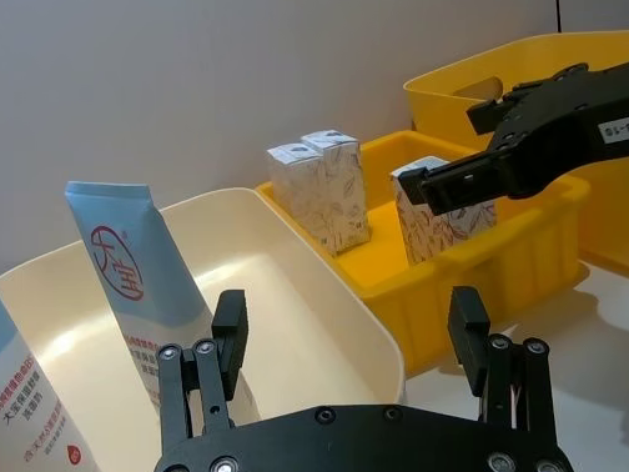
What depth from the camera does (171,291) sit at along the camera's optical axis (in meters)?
0.217

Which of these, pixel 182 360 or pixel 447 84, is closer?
pixel 182 360

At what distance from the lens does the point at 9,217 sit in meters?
0.425

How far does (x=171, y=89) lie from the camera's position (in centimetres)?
43.4

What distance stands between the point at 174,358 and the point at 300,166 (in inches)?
10.68

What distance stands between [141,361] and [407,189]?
16.4 centimetres

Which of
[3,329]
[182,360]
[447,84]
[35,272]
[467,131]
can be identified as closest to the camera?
[182,360]

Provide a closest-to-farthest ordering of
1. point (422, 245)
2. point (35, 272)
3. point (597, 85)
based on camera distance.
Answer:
point (597, 85) < point (422, 245) < point (35, 272)

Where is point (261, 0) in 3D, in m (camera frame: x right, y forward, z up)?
(-0.048, 0.433, 0.212)

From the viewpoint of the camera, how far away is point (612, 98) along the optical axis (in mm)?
186

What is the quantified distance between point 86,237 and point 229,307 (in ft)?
0.337

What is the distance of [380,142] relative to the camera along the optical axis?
1.645 ft

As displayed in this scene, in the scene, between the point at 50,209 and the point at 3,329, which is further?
the point at 50,209

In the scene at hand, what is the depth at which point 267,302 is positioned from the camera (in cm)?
42.4

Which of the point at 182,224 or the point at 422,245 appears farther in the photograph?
the point at 182,224

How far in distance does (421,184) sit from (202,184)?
0.281 metres

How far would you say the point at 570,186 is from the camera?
0.314 meters

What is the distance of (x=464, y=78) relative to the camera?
0.525 m

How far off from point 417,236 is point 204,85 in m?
0.244

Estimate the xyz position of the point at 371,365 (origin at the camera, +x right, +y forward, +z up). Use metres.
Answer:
(0.031, 0.265, -0.069)

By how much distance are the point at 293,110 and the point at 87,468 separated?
33.9 cm

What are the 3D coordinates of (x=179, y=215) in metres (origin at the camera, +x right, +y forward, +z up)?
(-0.128, 0.469, 0.020)

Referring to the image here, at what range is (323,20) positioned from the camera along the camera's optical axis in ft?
1.504
